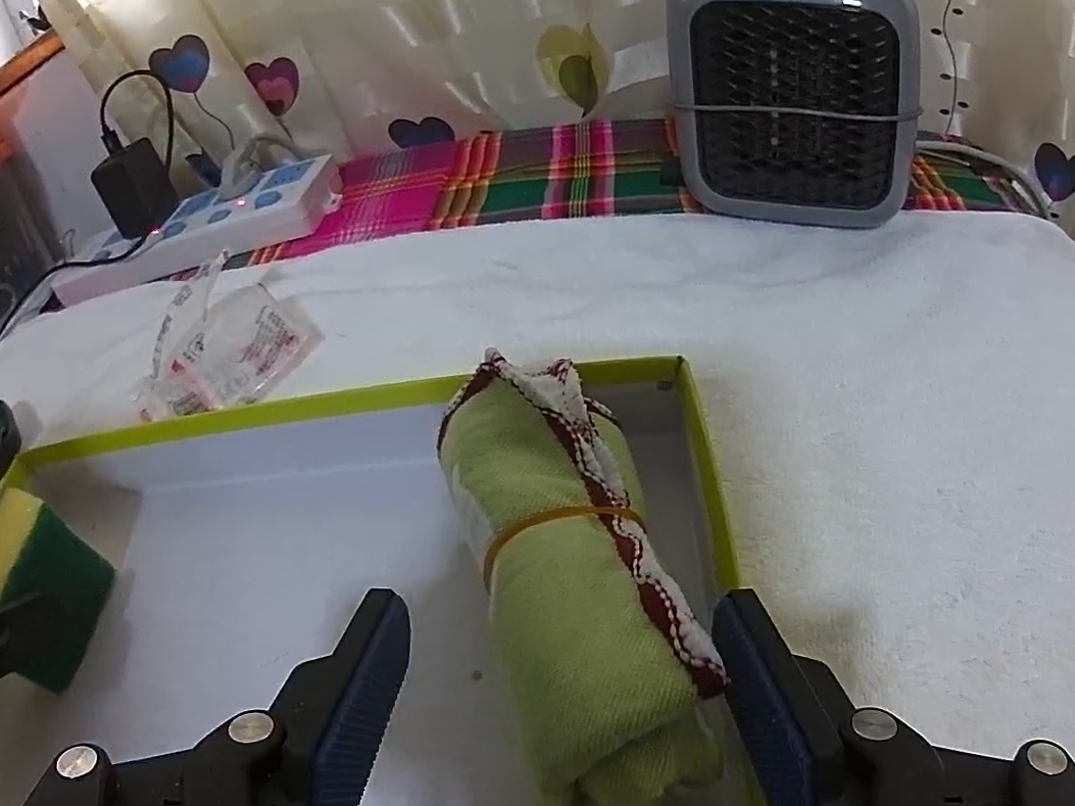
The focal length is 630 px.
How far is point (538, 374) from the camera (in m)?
0.156
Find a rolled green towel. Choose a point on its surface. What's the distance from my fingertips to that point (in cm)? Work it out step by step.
Where the fingertips would meet: pixel (559, 616), depth ≈ 12.9 cm
Rolled green towel: pixel (591, 597), depth ≈ 11.4 cm
Ahead = object depth - fingertip depth = 11.4 - 12.9 = -1.5 cm
Right of the fingertips ≈ 0.6 cm
Down from the fingertips ≈ -0.8 cm
Total distance = sqrt(ahead^2 + right^2 + down^2) = sqrt((-1.5)^2 + 0.6^2 + (-0.8)^2) = 1.8 cm
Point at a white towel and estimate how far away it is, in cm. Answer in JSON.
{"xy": [968, 473], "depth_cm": 17.4}
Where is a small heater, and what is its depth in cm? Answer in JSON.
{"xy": [795, 94], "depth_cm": 23.2}
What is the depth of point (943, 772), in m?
0.061
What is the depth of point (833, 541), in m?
0.170
